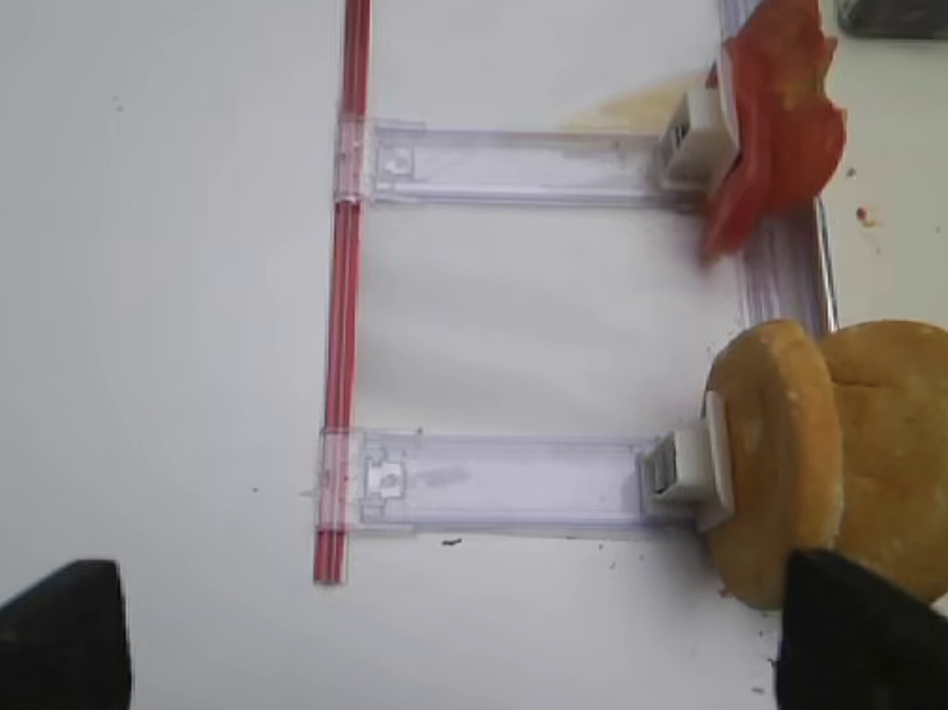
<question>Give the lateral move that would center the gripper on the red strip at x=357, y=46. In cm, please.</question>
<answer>3.7 to the left</answer>
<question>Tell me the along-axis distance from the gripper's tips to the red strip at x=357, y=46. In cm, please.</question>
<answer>32.6</answer>
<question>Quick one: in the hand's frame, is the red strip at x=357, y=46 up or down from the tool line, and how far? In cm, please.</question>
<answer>7.0 up</answer>
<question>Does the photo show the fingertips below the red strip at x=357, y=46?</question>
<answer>yes</answer>
